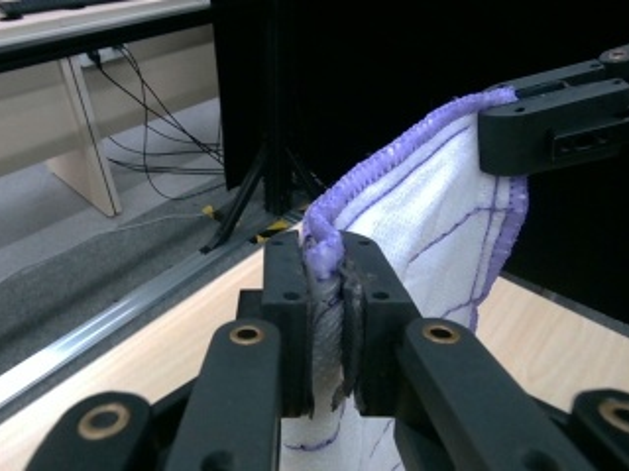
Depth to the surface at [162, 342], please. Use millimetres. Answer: 461 mm
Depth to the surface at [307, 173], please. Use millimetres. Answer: 1527 mm
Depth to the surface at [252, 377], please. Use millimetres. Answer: 59 mm
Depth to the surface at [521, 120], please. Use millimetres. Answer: 134 mm
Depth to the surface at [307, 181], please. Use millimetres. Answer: 1528 mm
